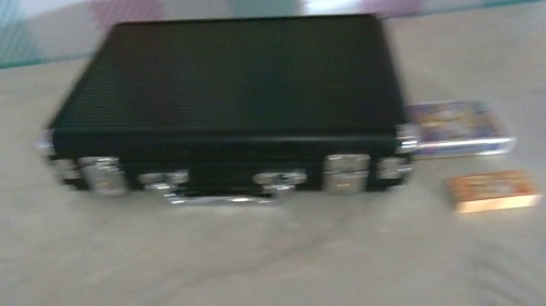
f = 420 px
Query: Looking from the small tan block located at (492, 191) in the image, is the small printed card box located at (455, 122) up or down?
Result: up
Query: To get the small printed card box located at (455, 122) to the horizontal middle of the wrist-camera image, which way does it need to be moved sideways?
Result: left
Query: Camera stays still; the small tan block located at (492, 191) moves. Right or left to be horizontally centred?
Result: left
